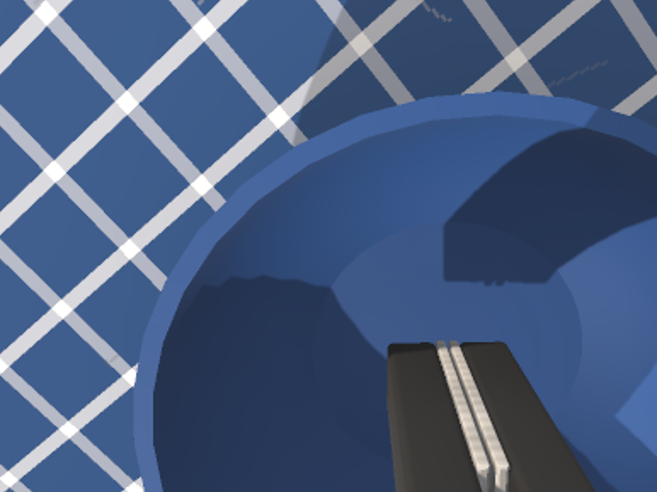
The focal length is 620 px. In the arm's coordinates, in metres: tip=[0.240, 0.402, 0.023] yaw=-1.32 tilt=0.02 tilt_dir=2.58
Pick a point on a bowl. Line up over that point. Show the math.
Bowl: pixel (472, 251)
Spot straight below the gripper: (435, 336)
Gap right in the picture ≈ 0.007 m
Gap up in the picture ≈ 0.018 m
Picture right, in the arm's axes = (cos(yaw), sin(yaw)) = (cos(-1.32), sin(-1.32)) = (0.248, -0.969)
Picture up, in the arm's axes = (-sin(yaw), cos(yaw)) = (0.969, 0.248)
Move = gap right * picture right + gap up * picture up = 0.007 * (0.248, -0.969) + 0.018 * (0.969, 0.248) = (0.019, -0.002) m
Goal = tip + move = (0.240, 0.402) + (0.019, -0.002) = (0.259, 0.400) m
Length of the move = sqrt(0.019^2 + (-0.002)^2) = 0.019 m
Already lined up (within 0.02 m)? 0.019 < 0.02, so yes
